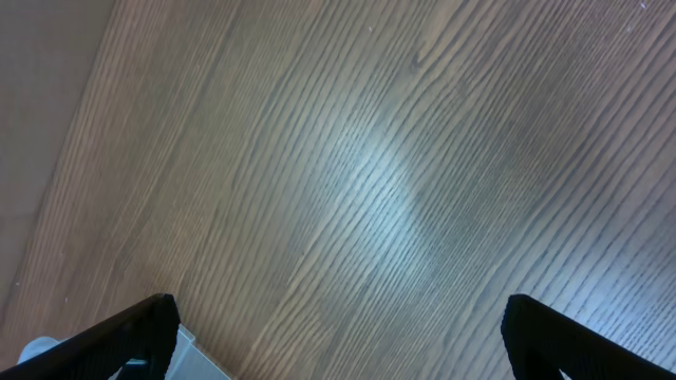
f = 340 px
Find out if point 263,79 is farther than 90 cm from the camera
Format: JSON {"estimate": false}
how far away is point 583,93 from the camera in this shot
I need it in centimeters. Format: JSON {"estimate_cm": 28.9}
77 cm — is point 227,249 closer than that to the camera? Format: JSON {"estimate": true}
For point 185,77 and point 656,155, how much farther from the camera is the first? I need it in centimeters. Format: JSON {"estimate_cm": 12.6}
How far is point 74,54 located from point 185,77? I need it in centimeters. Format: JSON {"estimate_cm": 15.8}
